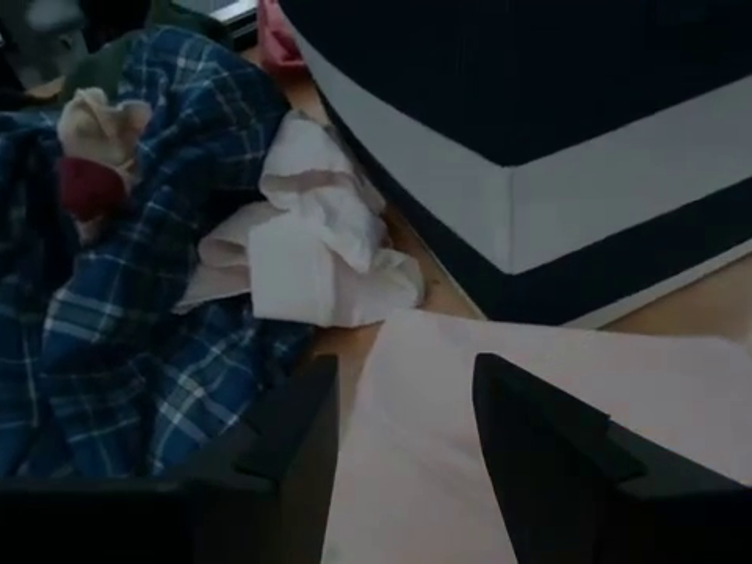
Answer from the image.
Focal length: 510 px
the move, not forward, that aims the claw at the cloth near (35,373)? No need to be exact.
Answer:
18 cm to the left; 8 cm down
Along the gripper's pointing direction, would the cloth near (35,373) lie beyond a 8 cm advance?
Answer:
yes
